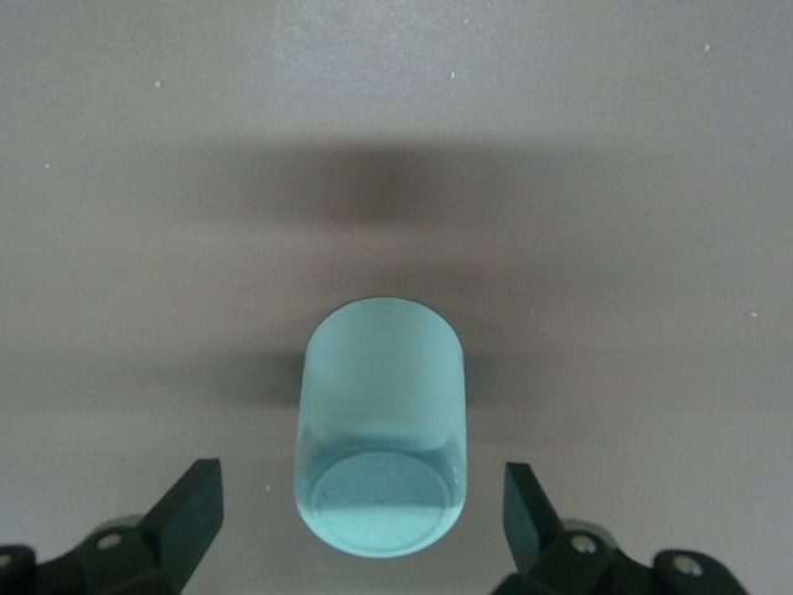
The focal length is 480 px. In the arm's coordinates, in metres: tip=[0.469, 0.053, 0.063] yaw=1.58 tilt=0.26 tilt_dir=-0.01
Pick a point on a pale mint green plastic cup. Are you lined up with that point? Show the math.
Pale mint green plastic cup: pixel (381, 428)
Going straight down, the gripper lands at: (368, 474)
Error right in the picture ≈ 0.006 m
Error up in the picture ≈ 0.025 m
Picture right, in the arm's axes = (cos(yaw), sin(yaw)) = (cos(1.58), sin(1.58)) = (-0.009, 1.000)
Picture up, in the arm's axes = (-sin(yaw), cos(yaw)) = (-1.000, -0.009)
Move = error right × picture right + error up × picture up = 0.006 × (-0.009, 1.000) + 0.025 × (-1.000, -0.009) = (-0.025, 0.006) m
Goal = tip + move = (0.469, 0.053) + (-0.025, 0.006) = (0.444, 0.059) m
Length of the move = √((-0.025)² + 0.006²) = 0.026 m
Lined up (within 0.02 m)? 0.026 ≥ 0.02, so no
